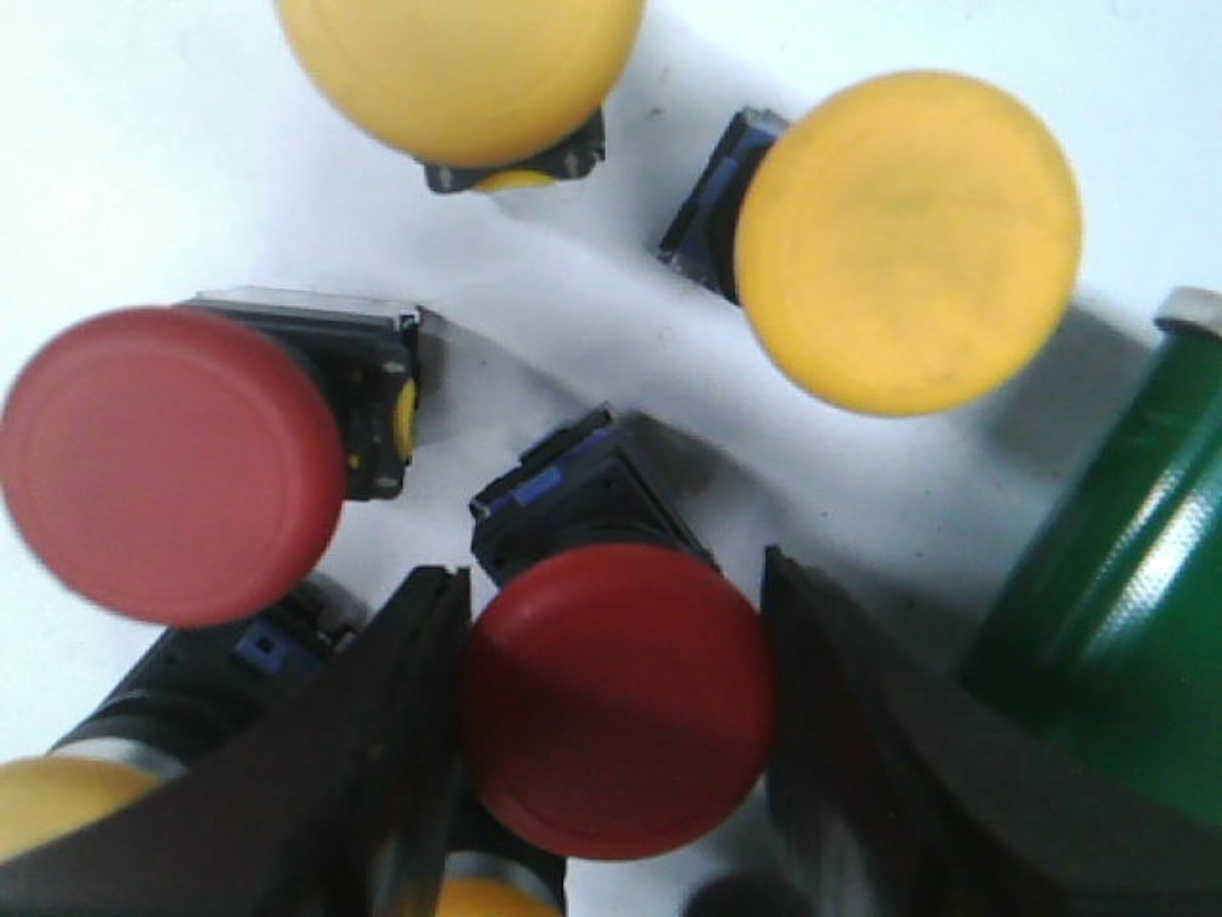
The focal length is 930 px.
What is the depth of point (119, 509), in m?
0.106
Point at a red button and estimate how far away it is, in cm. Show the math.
Pixel: (621, 679)
Edges: (461, 702), (776, 702)
Span in the image = 776 - 461 = 315 px
Actual span ~ 3.7 cm
Depth = focal length * actual span / span in the image = 930 * 3.7 / 315 = 10.9 cm
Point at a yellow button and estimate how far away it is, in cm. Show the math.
Pixel: (909, 237)
Edges: (736, 243), (1079, 243)
Span in the image = 1079 - 736 = 343 px
Actual span ~ 3.8 cm
Depth = focal length * actual span / span in the image = 930 * 3.8 / 343 = 10.3 cm
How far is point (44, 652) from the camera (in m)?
0.190
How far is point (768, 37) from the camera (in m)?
0.170
